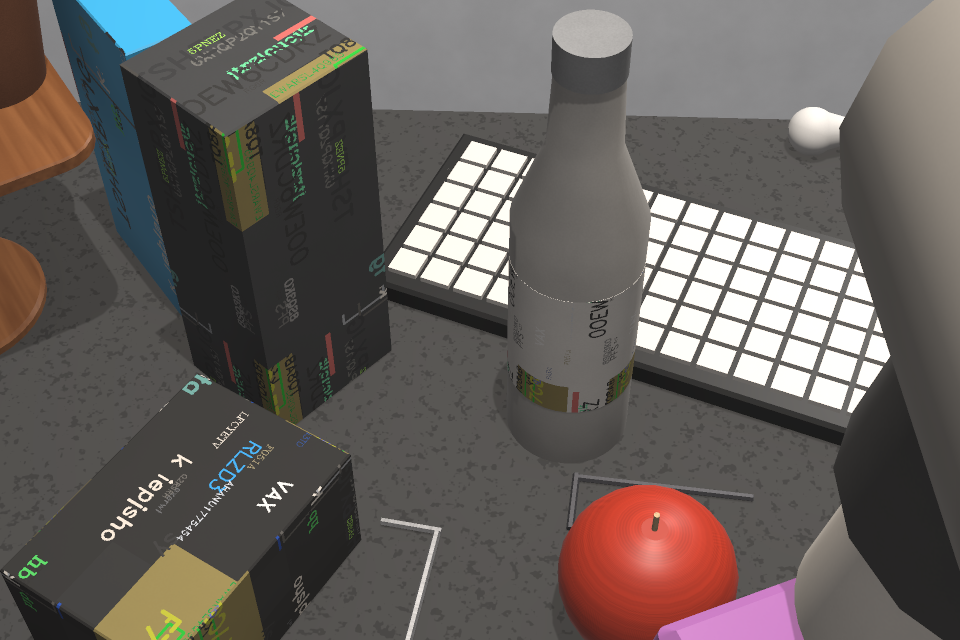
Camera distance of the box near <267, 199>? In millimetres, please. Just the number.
572

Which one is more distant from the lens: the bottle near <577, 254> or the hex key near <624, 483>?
hex key

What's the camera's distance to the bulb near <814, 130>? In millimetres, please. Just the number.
793

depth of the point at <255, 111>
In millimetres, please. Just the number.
542

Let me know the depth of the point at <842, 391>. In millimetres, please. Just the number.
672

